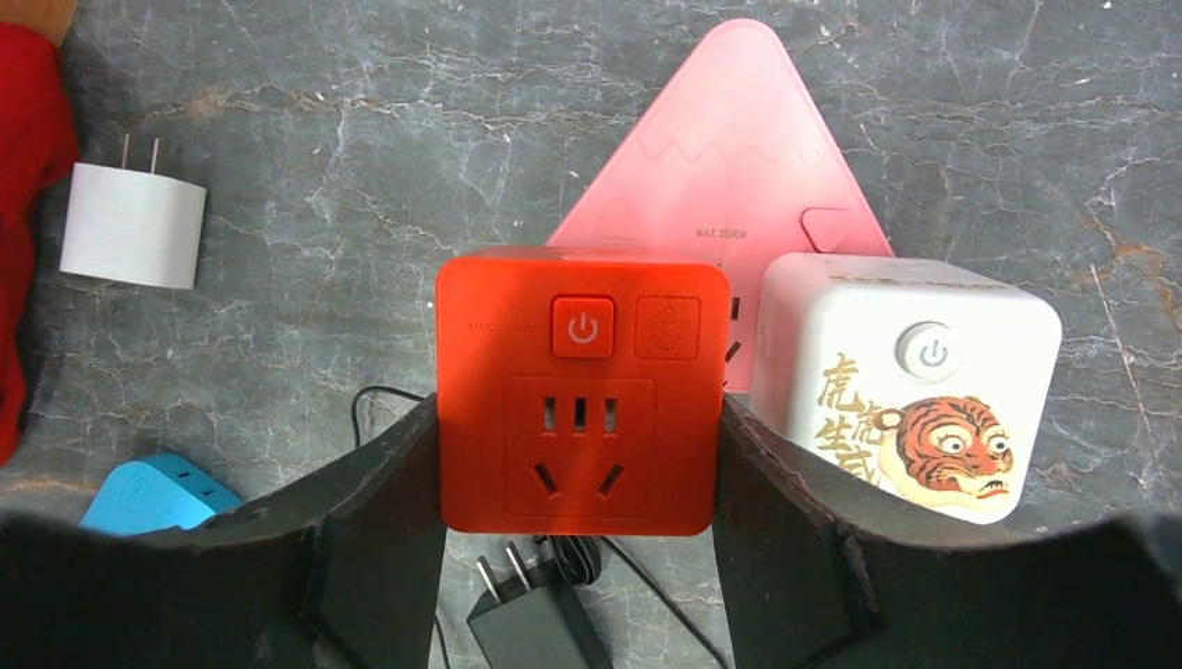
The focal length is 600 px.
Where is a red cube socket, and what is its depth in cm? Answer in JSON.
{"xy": [580, 333], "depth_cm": 11.8}
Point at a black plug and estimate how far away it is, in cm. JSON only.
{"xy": [531, 627], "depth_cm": 21.2}
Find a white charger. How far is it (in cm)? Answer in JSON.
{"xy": [137, 209], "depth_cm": 22.3}
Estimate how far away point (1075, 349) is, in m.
0.22
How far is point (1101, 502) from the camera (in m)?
0.22
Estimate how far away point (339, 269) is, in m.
0.24
